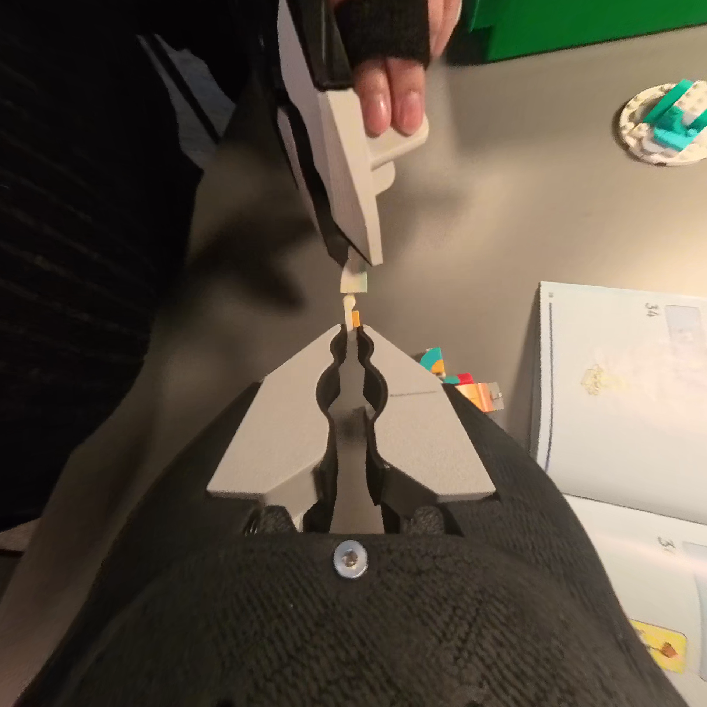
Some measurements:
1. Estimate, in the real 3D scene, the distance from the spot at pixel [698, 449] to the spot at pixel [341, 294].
21.6 cm
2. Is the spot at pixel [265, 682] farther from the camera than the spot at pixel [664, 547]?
No
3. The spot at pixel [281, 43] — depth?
12.4 cm
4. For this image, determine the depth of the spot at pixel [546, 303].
18.7 cm
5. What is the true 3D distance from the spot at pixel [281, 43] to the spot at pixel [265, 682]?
19.3 cm
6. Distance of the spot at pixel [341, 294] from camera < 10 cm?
No
